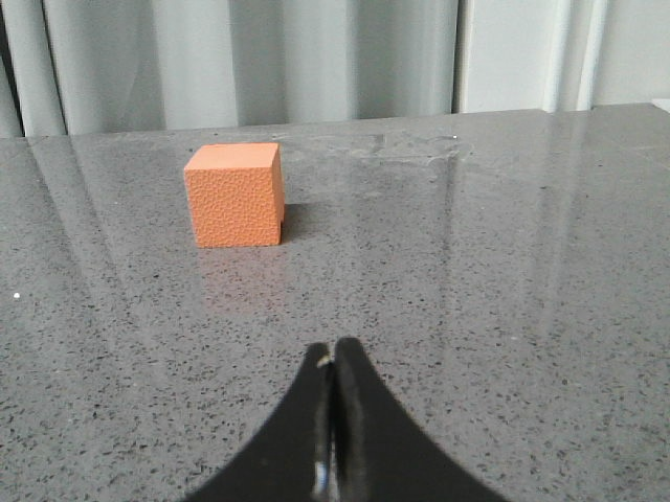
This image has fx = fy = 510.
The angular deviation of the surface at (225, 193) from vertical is 0 deg.
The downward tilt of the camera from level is 27 deg.
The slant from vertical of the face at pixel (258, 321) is 90 deg.
